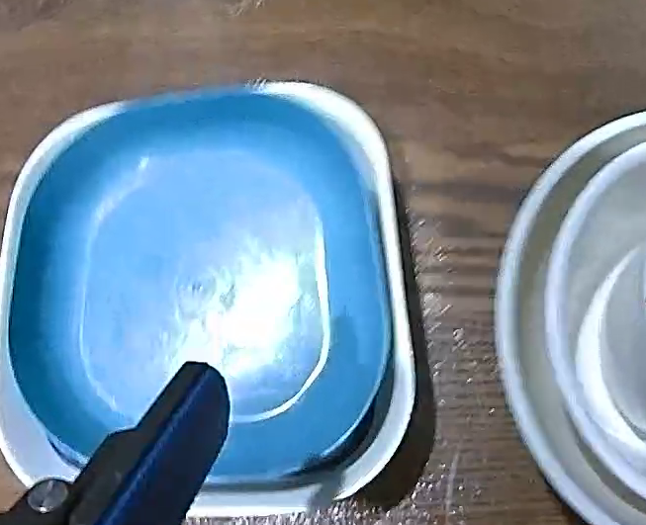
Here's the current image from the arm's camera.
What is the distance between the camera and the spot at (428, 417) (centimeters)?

19.3 cm, roughly.

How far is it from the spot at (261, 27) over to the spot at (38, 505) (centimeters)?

Roughly 23.6 cm.

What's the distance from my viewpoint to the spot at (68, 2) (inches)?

I'd say 11.6 in.

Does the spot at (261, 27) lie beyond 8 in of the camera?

Yep

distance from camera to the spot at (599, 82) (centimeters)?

Close to 23.4 cm.

